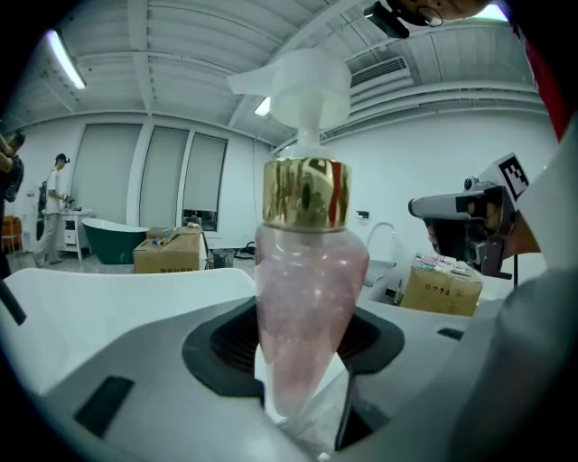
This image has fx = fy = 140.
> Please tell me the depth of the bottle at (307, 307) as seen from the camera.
Approximately 0.09 meters.
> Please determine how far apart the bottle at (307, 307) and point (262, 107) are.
Approximately 2.65 meters.
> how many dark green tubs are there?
there is one dark green tub.
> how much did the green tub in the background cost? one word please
unknown
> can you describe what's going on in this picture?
a pump dispenser with a shiny gold collar and pinkish contents is right in front of the camera, between the gripper's jaws. behind it is a white room with cardboard boxes, a dark green tub and tall windows with blinds. a few people are around the edges, and a handheld device with a black and white marker is off to the right.
